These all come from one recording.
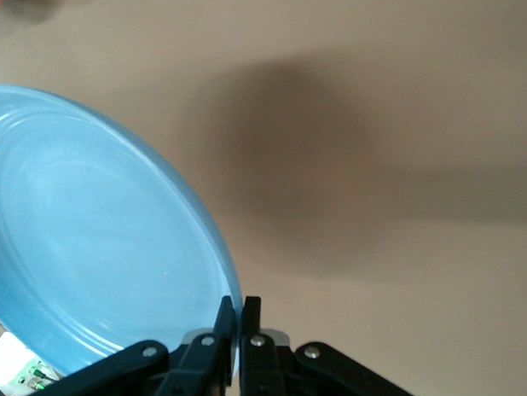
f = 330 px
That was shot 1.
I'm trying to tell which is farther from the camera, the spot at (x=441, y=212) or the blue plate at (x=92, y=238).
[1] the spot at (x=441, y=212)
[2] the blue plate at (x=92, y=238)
[1]
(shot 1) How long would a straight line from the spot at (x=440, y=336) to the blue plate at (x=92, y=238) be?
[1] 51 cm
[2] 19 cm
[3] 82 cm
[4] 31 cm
[4]
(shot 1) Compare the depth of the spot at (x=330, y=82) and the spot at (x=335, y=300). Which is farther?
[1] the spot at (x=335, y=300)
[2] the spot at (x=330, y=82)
[1]
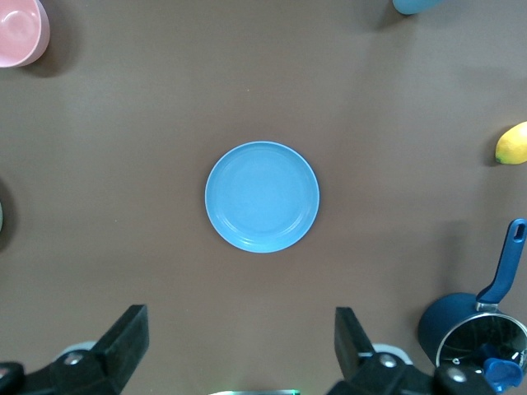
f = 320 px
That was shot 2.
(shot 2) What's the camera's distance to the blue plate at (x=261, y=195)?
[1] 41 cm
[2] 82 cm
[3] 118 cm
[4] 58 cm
[4]
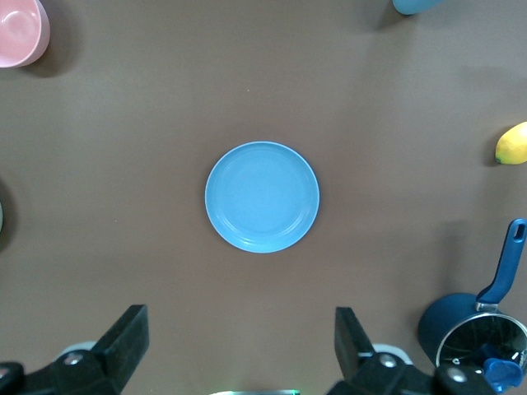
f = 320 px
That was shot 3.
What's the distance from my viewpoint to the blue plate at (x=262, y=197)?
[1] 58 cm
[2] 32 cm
[1]
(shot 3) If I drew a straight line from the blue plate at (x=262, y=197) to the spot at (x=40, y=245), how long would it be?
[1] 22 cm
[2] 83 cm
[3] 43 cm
[3]
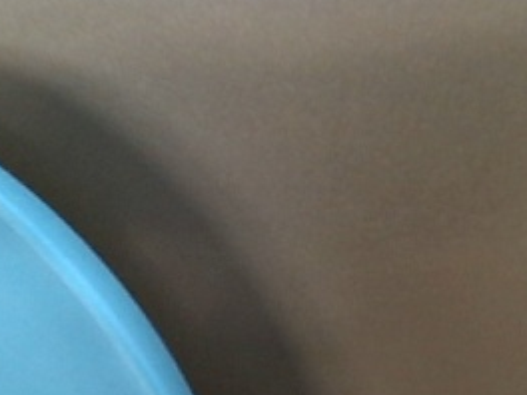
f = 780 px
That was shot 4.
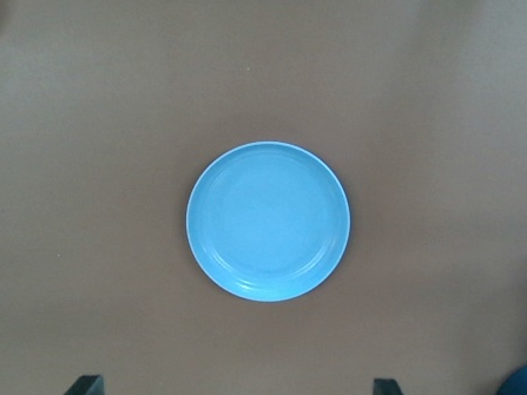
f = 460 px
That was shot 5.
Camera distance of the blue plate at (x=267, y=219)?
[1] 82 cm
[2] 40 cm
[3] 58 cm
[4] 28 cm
[3]
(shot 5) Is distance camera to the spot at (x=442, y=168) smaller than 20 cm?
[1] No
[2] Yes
[1]
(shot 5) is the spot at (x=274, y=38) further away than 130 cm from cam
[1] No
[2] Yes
[1]
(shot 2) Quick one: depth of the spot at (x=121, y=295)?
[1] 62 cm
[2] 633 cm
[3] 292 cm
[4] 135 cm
[1]
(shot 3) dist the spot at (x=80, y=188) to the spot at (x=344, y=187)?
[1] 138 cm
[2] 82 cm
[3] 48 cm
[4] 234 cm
[3]
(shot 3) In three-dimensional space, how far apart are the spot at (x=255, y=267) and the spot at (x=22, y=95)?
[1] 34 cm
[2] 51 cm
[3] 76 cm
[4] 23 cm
[2]
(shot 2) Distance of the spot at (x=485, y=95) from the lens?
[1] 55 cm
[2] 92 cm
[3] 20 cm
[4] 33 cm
[1]
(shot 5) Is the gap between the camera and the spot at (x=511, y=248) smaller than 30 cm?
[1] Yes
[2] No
[2]
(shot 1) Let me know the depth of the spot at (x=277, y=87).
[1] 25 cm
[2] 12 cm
[1]
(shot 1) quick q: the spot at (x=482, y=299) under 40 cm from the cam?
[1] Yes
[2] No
[1]
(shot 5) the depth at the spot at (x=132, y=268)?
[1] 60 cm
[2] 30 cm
[1]
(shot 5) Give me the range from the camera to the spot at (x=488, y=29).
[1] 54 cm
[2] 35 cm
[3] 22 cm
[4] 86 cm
[1]
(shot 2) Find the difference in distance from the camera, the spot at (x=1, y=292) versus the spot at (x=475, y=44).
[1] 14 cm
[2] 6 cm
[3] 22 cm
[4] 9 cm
[4]
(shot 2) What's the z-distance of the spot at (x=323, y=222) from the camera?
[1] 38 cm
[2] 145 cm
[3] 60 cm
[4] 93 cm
[3]
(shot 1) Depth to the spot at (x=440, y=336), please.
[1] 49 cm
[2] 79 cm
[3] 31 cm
[3]
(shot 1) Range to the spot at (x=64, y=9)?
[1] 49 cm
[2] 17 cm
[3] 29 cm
[3]
